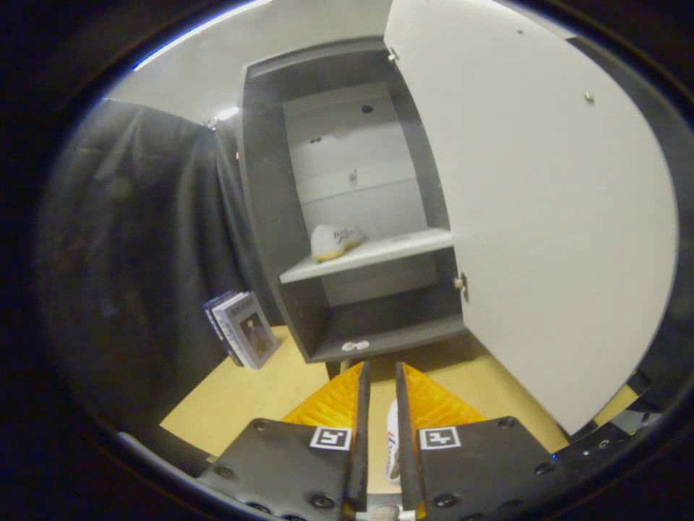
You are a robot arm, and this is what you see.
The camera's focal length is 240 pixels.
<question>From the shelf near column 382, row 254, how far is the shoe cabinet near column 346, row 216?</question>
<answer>0.284 meters</answer>
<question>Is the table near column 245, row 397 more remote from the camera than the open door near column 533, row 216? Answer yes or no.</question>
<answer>Yes</answer>
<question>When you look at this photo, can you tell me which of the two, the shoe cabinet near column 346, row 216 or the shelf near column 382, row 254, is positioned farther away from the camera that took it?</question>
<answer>The shoe cabinet</answer>
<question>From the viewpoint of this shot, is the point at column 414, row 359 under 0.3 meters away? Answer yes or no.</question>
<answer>No</answer>
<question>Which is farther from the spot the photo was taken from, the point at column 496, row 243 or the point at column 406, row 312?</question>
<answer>The point at column 406, row 312</answer>
